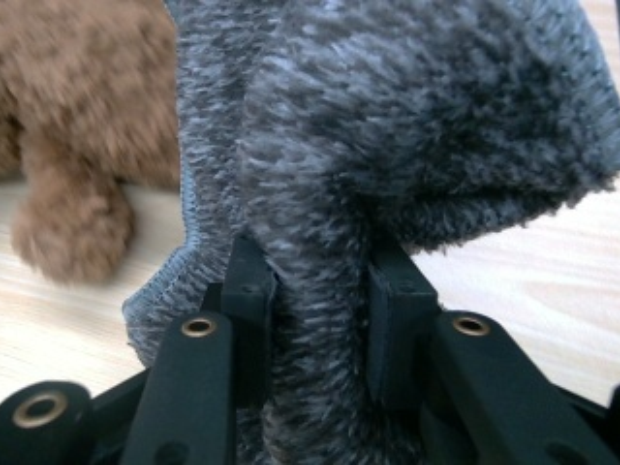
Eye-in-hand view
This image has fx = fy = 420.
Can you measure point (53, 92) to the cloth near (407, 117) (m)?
0.205 meters
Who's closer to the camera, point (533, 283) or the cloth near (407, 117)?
the cloth near (407, 117)
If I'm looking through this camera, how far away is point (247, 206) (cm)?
8.5 centimeters
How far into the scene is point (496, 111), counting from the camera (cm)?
7.6 centimeters
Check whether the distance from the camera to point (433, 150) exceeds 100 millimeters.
no
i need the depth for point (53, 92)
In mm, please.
204 millimeters
